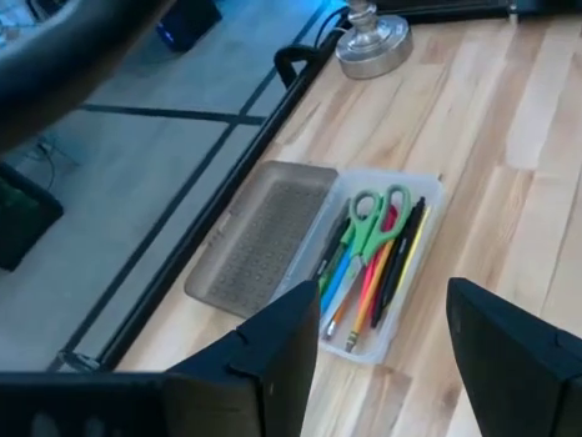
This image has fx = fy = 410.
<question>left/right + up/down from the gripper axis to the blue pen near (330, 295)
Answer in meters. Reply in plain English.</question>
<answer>In gripper coordinates, pointing the fingers straight at the blue pen near (330, 295) calls for a shift of 0.031 meters left and 0.162 meters down.</answer>
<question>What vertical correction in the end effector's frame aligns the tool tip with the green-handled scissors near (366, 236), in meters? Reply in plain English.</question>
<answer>For the arm to point straight at the green-handled scissors near (366, 236), its up/down shift in the end effector's frame is 0.108 meters down.</answer>
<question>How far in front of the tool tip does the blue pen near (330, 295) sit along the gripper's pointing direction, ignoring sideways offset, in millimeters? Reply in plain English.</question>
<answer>The forward offset of the blue pen near (330, 295) from the gripper's fingertips along the gripper's axis is 292 millimeters.</answer>
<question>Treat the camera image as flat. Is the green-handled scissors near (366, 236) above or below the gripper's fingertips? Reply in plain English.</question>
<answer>The green-handled scissors near (366, 236) appears above the gripper's fingertips in the camera image.</answer>
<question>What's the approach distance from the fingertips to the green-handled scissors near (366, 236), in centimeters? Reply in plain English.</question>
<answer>The gripper's remaining advance to be level with the green-handled scissors near (366, 236) is 32.8 centimeters.</answer>
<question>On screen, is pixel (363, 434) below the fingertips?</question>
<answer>Yes.</answer>
